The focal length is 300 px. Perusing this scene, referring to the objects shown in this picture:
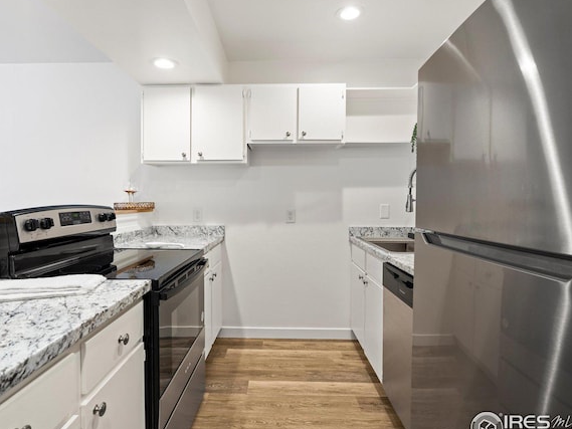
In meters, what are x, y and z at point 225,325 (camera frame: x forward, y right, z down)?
(2.82, -0.57, 1.03)

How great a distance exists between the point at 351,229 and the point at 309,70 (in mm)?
1515

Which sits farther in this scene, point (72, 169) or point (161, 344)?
point (72, 169)

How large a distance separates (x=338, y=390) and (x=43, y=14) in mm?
3270

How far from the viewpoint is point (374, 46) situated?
258 centimetres

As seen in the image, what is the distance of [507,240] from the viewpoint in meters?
0.70

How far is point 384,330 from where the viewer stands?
184 centimetres

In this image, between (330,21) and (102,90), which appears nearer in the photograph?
(330,21)

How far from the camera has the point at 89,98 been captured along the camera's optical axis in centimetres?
271

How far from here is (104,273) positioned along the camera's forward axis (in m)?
1.23

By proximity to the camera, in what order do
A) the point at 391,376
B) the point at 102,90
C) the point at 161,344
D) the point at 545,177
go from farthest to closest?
the point at 102,90 > the point at 391,376 > the point at 161,344 > the point at 545,177

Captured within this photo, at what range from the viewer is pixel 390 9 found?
208 centimetres

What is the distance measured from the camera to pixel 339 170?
2825mm

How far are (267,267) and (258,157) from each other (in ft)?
3.38

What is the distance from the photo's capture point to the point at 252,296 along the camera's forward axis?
9.26ft

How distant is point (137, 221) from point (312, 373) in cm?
184

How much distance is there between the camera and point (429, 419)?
1.06m

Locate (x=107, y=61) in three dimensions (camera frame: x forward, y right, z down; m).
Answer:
(2.70, -1.66, -1.41)

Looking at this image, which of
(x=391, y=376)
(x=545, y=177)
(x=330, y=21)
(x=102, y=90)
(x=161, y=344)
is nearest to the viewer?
(x=545, y=177)

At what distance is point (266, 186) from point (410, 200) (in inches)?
49.2

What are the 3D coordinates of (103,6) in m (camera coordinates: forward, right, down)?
(1.42, -0.89, -1.01)

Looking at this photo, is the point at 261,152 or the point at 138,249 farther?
the point at 261,152

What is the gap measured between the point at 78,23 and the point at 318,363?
2.67m
